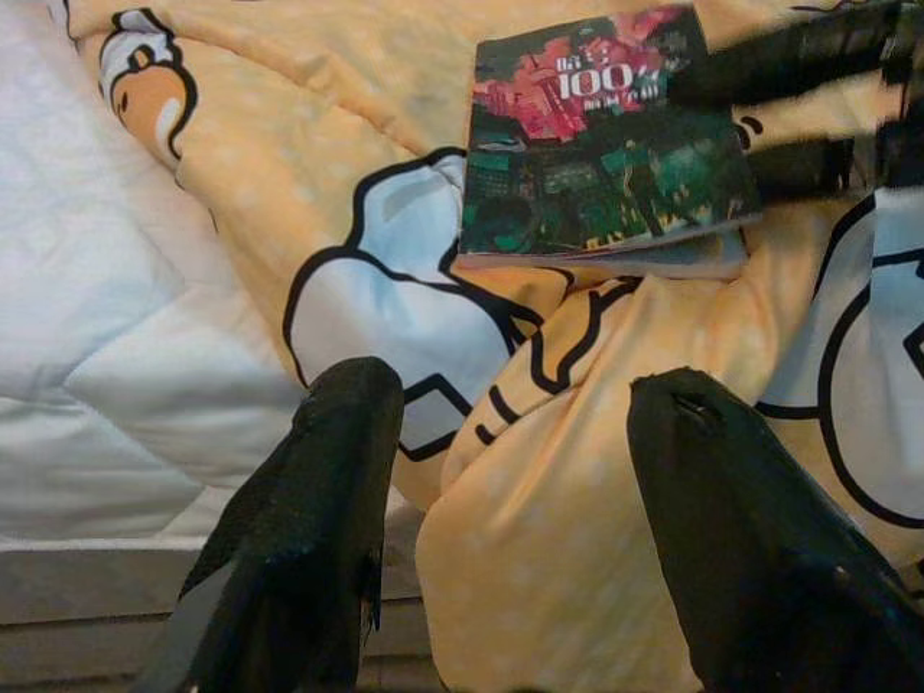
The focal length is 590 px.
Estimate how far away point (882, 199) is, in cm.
26.8
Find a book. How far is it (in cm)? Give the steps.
Position in the image: (592, 172)
Opposite edges: (471, 131), (739, 144)
Apparent size = √((739 - 471)² + (144 - 131)²) = 268 px
True size ≈ 13.6 cm
Depth = focal length · true size / apparent size = 590 · 13.6 / 268 = 29.9 cm
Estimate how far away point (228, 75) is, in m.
0.301
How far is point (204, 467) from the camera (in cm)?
30.9
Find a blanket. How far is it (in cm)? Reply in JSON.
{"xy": [309, 119], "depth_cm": 28.8}
